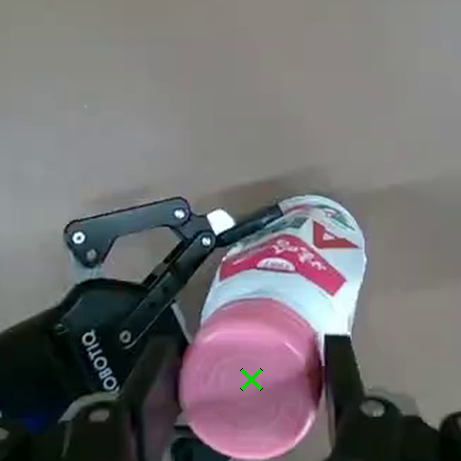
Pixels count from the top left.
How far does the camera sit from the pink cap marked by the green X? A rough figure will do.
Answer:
The pink cap marked by the green X lies at roughly 14 cm from the camera.
